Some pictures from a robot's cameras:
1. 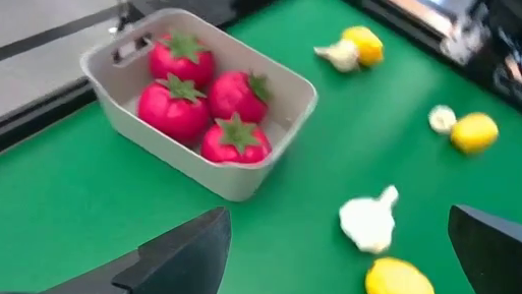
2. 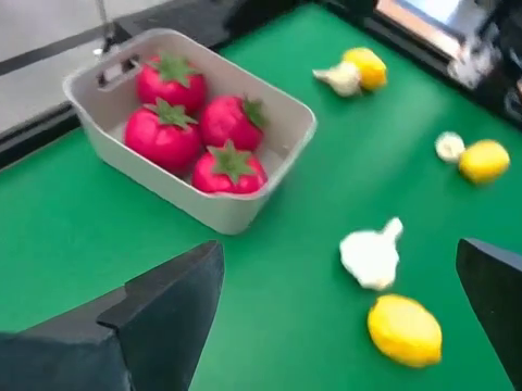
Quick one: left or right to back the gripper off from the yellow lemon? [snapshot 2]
left
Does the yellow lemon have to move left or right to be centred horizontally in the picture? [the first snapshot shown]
left
